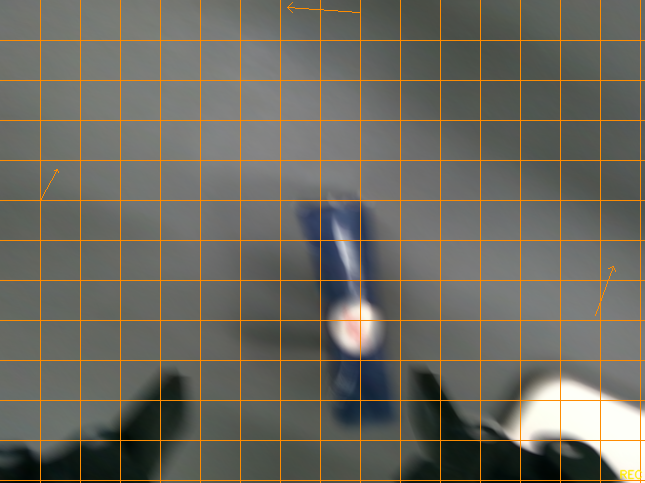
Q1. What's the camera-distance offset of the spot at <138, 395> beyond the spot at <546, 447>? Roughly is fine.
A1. approx. 207 millimeters

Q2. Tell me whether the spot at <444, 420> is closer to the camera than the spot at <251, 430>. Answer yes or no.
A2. yes

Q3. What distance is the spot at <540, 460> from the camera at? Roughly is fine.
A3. approx. 95 millimeters

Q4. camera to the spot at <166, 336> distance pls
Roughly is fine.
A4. approx. 292 millimeters

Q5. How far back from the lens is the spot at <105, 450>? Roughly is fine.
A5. approx. 96 millimeters

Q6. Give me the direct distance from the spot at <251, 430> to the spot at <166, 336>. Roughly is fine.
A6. approx. 104 millimeters

